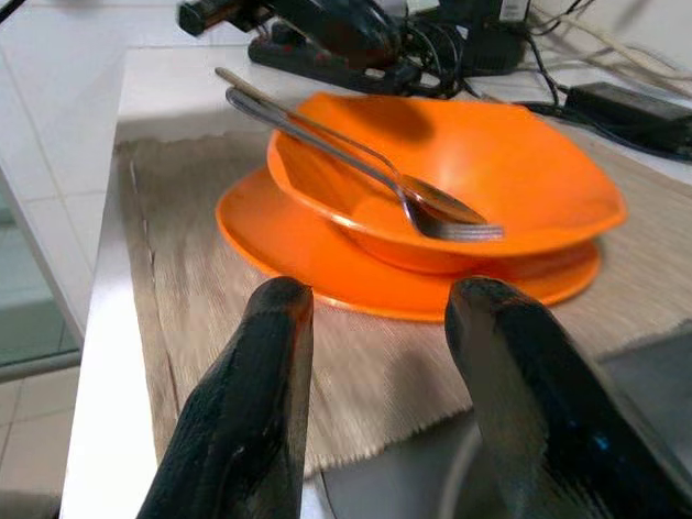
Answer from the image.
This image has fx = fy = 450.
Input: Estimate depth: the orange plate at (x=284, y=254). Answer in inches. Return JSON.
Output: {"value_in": 9.6}
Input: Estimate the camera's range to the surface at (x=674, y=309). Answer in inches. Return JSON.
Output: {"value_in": 9.4}
